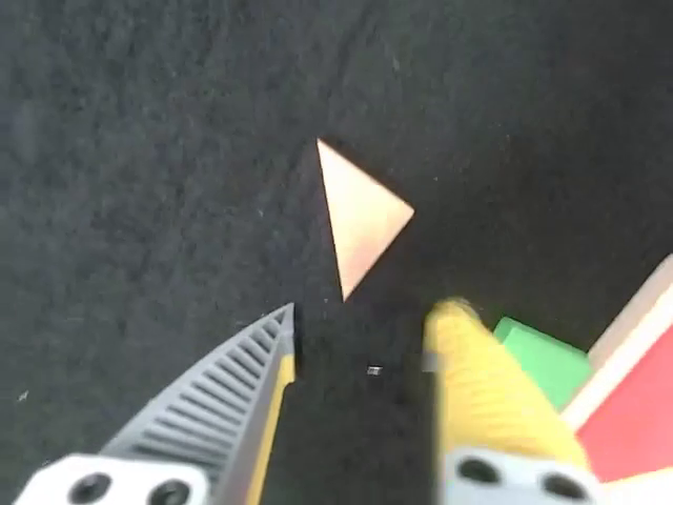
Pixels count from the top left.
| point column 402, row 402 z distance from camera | 164 millimetres. |
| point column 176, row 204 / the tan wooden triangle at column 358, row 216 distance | 56 millimetres. |
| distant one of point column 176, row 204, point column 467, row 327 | Point column 176, row 204. |
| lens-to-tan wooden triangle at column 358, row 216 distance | 140 millimetres. |
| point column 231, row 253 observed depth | 152 millimetres. |
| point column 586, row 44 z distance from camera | 135 millimetres. |
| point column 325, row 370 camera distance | 159 millimetres. |
